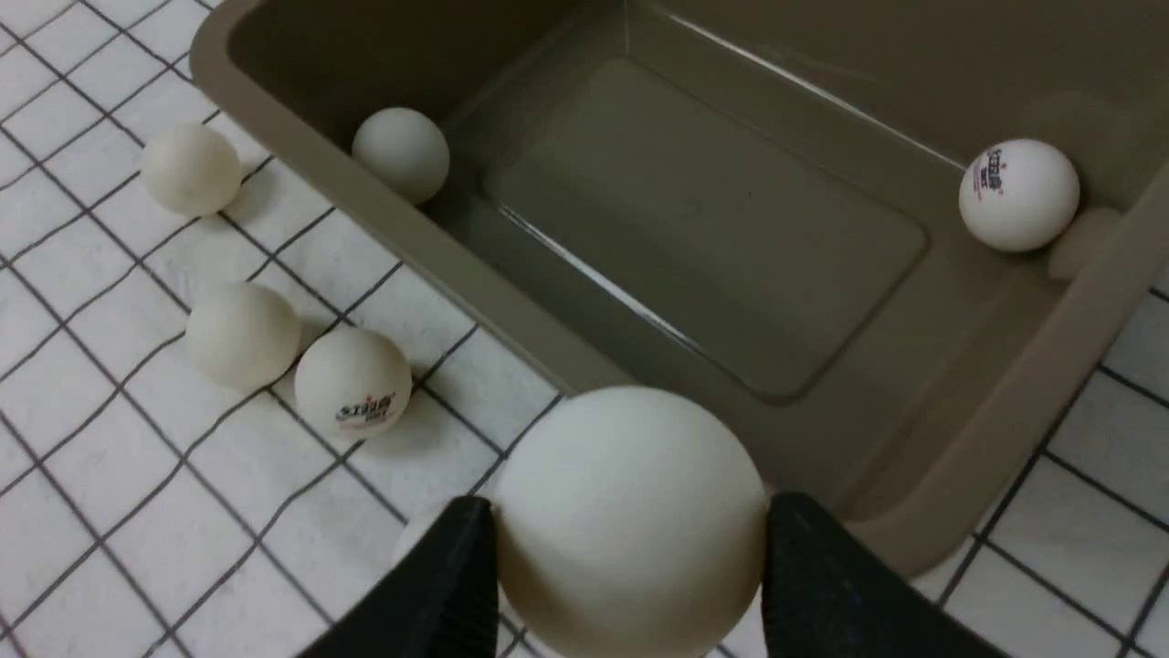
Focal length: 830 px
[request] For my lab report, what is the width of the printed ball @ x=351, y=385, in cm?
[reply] around 4.0 cm
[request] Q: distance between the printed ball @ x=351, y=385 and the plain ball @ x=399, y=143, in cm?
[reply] around 10.9 cm
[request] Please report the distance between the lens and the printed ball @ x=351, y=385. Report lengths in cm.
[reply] around 28.9 cm
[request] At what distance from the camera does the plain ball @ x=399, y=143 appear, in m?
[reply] around 0.339 m
